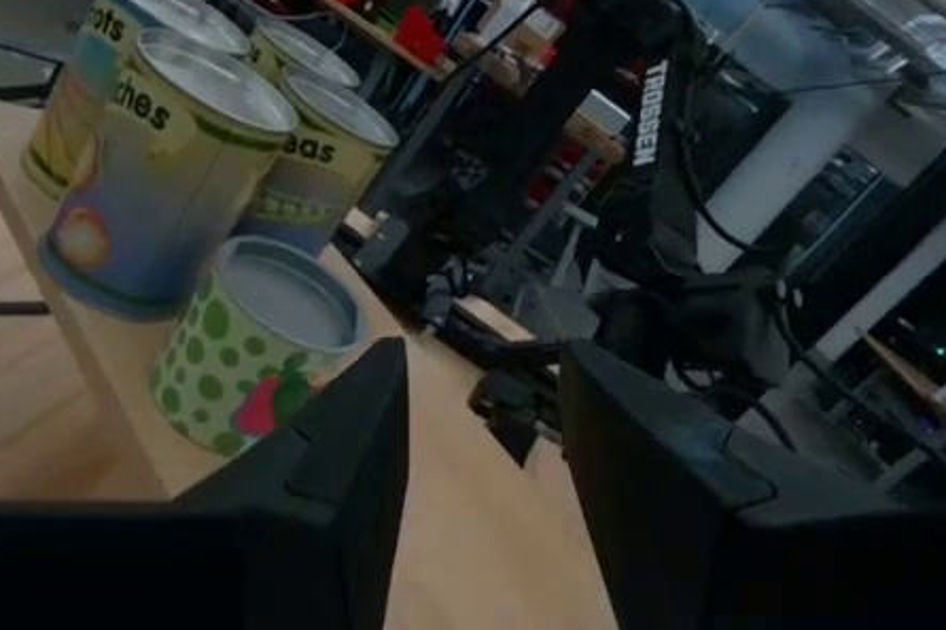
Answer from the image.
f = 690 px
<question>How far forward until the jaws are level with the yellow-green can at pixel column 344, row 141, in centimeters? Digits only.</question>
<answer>22.4</answer>
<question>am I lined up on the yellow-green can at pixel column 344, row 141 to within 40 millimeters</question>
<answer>no</answer>
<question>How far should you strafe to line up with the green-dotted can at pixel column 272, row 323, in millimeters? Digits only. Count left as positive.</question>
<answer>66</answer>
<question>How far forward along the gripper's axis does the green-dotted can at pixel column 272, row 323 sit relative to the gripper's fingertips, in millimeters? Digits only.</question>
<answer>120</answer>
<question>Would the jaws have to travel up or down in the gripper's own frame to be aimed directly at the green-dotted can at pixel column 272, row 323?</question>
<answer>down</answer>
